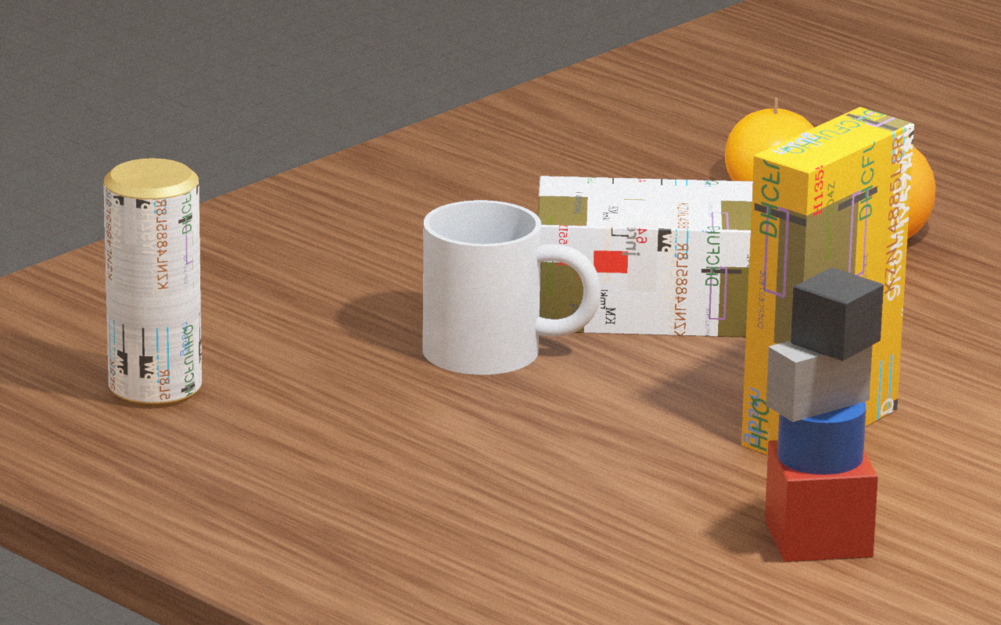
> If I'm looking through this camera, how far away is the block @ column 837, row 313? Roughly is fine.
roughly 2.2 meters
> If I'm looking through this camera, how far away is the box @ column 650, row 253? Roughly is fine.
roughly 2.5 meters
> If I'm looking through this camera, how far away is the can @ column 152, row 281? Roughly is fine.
roughly 2.4 meters
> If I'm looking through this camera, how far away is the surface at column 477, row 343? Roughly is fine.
roughly 2.5 meters
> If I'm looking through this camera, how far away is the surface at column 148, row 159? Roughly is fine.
roughly 2.4 meters
